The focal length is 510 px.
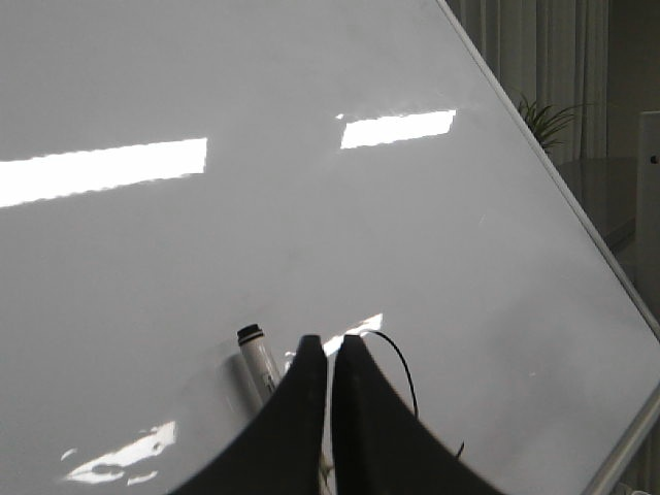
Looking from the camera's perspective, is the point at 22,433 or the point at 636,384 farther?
the point at 636,384

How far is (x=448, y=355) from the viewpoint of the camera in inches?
15.34

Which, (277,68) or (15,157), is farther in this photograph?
(277,68)

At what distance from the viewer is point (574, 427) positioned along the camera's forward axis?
438mm

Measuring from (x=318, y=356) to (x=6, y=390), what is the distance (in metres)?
0.20

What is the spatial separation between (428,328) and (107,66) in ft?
0.95

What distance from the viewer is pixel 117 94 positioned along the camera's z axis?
1.070 ft

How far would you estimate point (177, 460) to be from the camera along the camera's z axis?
0.835ft

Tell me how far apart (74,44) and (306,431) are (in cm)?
32.8

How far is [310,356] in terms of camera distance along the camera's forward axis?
0.10 metres

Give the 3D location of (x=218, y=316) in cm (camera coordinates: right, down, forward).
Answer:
(-6.6, 5.2, 29.8)

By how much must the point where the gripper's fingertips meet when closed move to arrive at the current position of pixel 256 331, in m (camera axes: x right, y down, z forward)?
(-0.042, 0.027, 0.174)

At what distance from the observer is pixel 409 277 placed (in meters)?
0.40

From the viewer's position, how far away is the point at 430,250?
0.43 meters

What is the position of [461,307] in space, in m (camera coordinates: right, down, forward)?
(0.108, 0.067, 0.423)

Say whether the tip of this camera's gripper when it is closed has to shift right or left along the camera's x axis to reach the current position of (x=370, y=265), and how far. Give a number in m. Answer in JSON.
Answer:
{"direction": "right", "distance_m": 0.031}

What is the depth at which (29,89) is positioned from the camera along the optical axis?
294mm

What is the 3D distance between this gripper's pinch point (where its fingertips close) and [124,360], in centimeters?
18.1

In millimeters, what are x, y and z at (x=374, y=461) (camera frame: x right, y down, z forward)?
(6, 31, 68)

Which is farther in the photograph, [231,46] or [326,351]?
[231,46]

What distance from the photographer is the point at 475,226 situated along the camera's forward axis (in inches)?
19.20

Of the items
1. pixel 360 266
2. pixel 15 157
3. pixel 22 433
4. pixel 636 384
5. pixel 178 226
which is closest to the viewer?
pixel 22 433

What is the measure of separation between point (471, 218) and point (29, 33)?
380mm

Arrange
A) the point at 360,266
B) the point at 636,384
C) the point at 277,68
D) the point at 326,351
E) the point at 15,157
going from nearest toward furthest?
1. the point at 326,351
2. the point at 15,157
3. the point at 360,266
4. the point at 277,68
5. the point at 636,384

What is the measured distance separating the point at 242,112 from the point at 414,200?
0.17m

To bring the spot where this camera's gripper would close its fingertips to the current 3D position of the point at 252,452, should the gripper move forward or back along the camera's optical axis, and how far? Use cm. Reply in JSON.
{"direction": "back", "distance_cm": 4.7}
